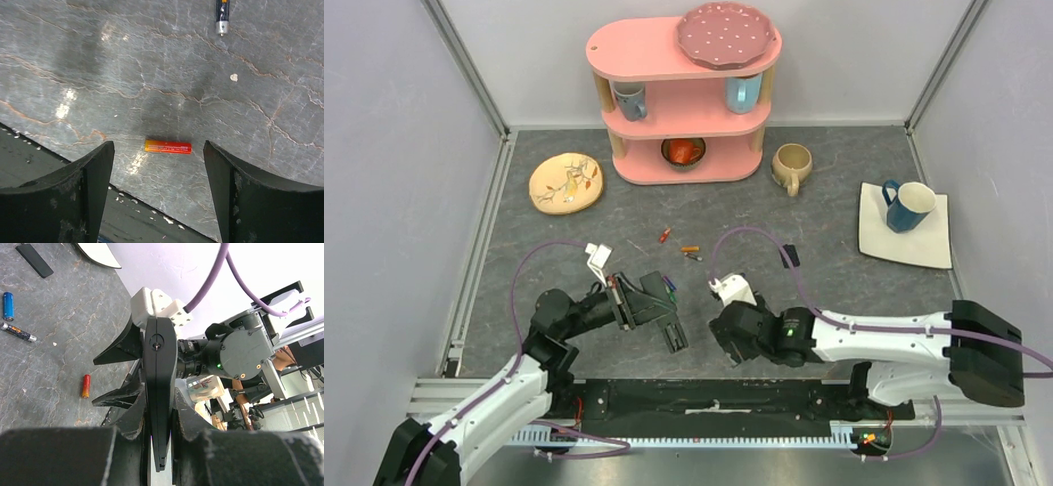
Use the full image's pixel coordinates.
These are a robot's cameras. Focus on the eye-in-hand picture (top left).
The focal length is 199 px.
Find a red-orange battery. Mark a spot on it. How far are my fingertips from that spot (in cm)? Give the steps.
Where the fingertips would meet: pixel (158, 145), depth ≈ 14.9 cm
Red-orange battery: pixel (168, 146), depth ≈ 17.8 cm
Ahead = object depth − fingertip depth = 17.8 − 14.9 = 2.9 cm
Right of the fingertips ≈ 0.9 cm
Down from the fingertips ≈ 0.4 cm
Straight-line distance = √(ahead² + right² + down²) = √(2.9² + 0.9² + 0.4²) = 3.1 cm
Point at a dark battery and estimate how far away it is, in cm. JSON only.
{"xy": [221, 15], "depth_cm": 15.1}
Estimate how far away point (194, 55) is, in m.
0.167
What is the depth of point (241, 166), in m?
0.096
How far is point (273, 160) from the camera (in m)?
0.195
